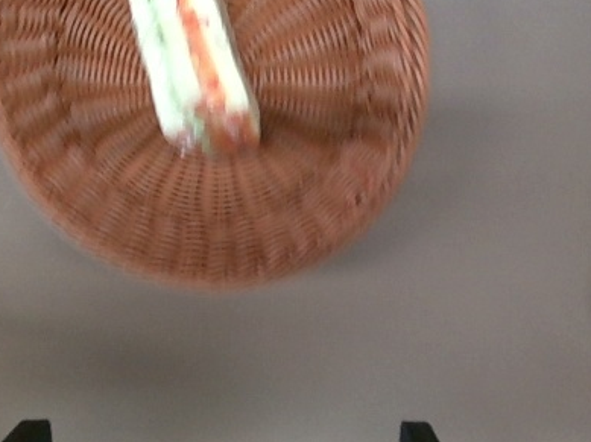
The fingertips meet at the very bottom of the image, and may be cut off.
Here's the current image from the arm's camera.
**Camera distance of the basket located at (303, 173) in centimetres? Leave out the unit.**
44.8

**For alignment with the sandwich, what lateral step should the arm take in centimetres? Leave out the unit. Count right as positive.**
-3.3

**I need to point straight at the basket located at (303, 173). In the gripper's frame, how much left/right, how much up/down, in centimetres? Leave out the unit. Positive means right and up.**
(+3.5, +5.4)

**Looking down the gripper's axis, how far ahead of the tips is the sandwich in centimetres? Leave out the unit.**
19.8

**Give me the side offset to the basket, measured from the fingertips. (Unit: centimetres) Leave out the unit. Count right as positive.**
+3.5

